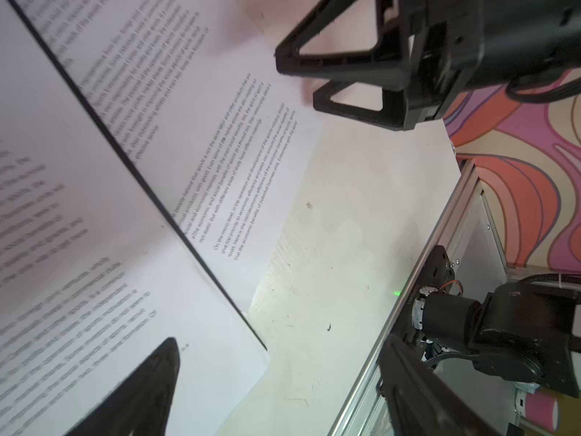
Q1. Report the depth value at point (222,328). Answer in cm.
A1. 19.0 cm

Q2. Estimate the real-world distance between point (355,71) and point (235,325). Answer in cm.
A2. 18.7 cm

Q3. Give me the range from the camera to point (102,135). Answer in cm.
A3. 14.7 cm

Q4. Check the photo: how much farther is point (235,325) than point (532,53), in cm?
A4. 6.0 cm

